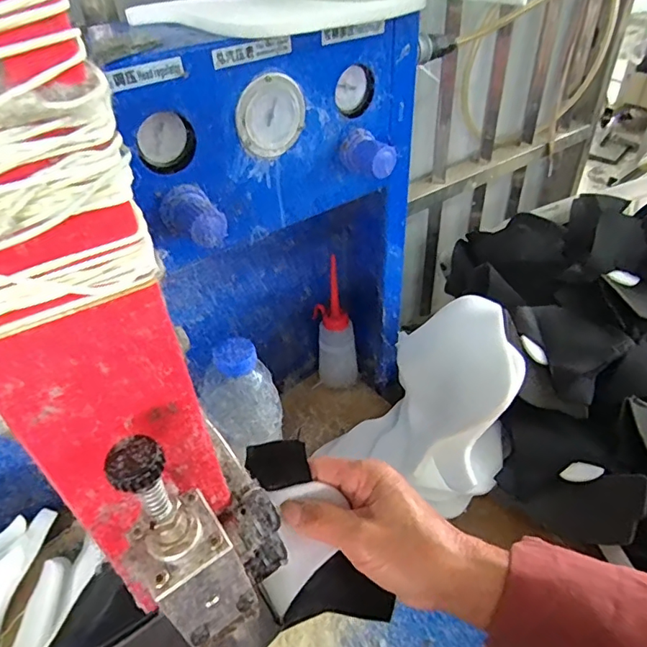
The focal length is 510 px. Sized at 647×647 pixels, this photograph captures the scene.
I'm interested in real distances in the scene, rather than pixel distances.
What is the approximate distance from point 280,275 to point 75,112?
49.1 cm

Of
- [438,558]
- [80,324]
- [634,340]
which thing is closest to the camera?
[80,324]

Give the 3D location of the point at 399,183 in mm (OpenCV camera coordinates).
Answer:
(75, -138, 497)

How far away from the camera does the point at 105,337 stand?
0.165m

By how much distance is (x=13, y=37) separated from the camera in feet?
0.370

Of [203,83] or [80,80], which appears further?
[203,83]

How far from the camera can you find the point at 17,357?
0.495 ft

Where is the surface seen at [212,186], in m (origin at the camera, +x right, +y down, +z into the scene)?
(-0.082, -0.101, 0.376)

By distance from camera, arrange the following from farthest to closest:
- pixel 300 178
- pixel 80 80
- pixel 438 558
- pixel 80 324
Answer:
pixel 300 178, pixel 438 558, pixel 80 324, pixel 80 80

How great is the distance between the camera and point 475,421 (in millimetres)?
494

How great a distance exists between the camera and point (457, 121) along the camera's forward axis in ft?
2.492

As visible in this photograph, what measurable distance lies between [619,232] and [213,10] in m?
0.570

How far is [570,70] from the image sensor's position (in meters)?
0.774

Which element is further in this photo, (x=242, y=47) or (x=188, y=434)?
(x=242, y=47)

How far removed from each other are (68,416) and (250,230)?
0.267 m

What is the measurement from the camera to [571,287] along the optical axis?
25.75 inches

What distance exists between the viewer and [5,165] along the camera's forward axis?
12.3 centimetres

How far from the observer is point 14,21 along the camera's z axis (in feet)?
0.367

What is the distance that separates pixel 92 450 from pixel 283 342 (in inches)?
19.27

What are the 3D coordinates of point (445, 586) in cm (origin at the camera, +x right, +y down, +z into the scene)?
(7.2, 15.5, 29.7)

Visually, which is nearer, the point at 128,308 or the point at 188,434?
the point at 128,308

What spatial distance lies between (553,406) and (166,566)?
46.4cm

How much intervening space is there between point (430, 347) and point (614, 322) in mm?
241
